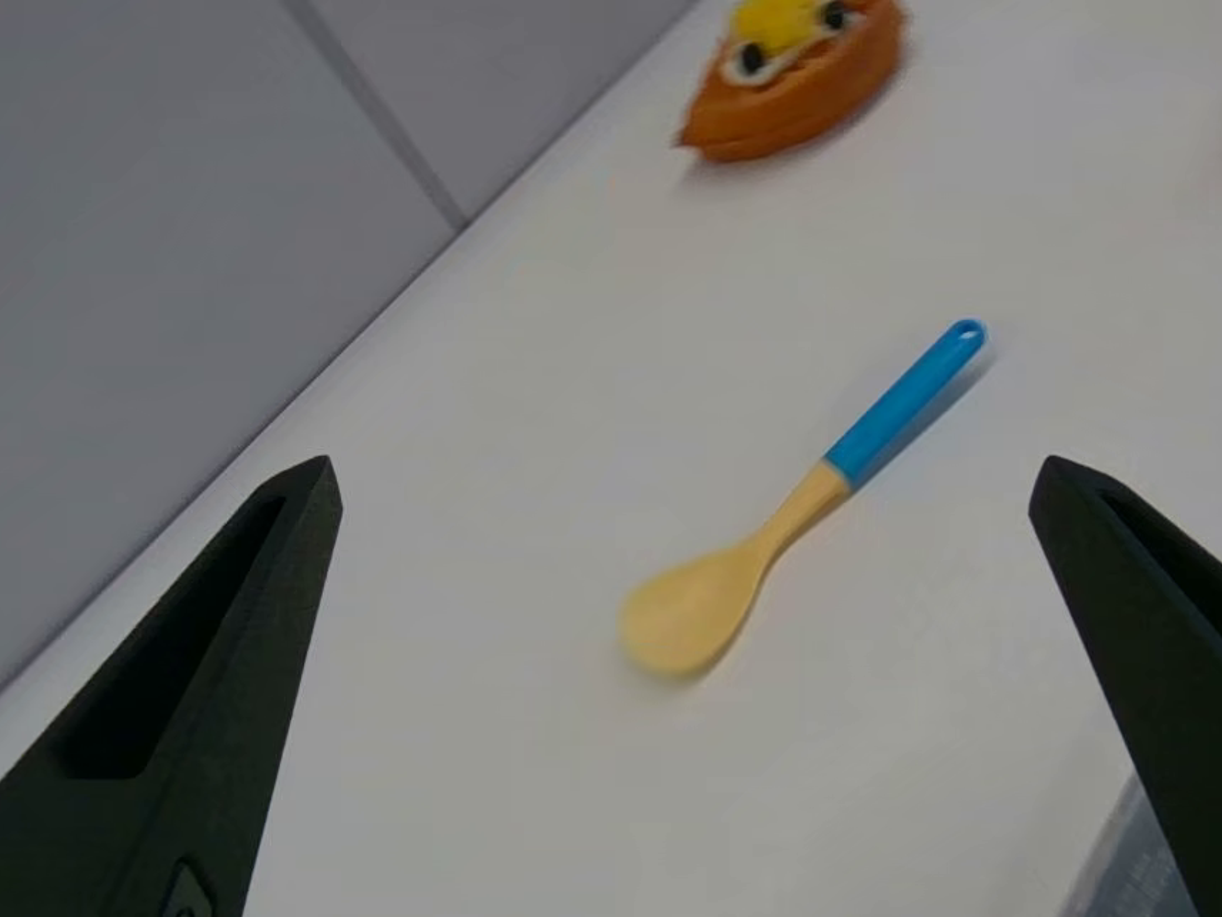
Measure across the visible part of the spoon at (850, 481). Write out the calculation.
Actual span ≈ 17.7 cm
Opposite edges: (633, 662), (984, 370)
Apparent span = √((984 − 633)² + (662 − 370)²) = 457 px
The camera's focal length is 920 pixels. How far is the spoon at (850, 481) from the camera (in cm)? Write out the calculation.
Distance = focal length × actual span ÷ apparent span = 920 × 17.7 ÷ 457 = 35.6 cm
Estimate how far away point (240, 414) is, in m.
0.475
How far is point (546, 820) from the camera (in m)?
0.347
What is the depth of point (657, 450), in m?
0.396
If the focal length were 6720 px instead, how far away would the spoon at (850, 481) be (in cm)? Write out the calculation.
Distance = focal length × actual span ÷ apparent span = 6720 × 17.7 ÷ 457 = 260.3 cm
